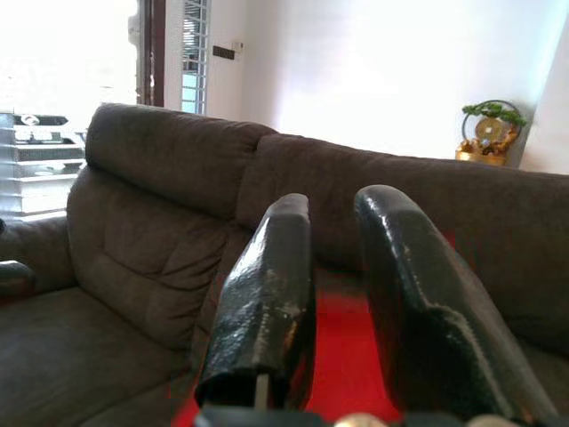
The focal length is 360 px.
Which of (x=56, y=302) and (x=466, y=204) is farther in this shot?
(x=56, y=302)

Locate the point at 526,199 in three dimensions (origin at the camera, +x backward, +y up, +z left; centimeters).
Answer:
(-43.3, 1.0, -29.2)

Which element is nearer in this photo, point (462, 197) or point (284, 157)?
point (462, 197)

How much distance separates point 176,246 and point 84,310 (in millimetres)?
277

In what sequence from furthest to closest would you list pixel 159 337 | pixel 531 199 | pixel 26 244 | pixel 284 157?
pixel 26 244
pixel 159 337
pixel 284 157
pixel 531 199

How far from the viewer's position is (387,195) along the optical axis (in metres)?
0.085

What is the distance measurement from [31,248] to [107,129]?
0.357m

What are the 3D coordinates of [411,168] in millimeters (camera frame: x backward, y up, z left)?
(-515, 57, -180)

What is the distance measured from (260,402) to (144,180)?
863mm

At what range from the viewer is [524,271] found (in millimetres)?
423

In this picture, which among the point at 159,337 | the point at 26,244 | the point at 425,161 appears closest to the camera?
the point at 425,161

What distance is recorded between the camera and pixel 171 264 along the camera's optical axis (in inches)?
30.96

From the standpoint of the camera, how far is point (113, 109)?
95.8 cm

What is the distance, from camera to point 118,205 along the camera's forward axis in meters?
0.890

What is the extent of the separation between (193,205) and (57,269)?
0.429m

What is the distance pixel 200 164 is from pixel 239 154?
9.5cm

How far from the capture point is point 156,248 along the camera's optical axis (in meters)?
0.808

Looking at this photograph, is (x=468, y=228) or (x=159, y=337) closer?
(x=468, y=228)

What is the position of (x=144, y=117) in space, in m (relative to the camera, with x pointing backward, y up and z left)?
(-0.874, 0.221, 0.344)

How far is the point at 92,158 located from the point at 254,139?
0.528 meters

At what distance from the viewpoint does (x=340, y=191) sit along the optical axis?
1.790ft

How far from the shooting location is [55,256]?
92.6 centimetres

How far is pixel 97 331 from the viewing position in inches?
30.49
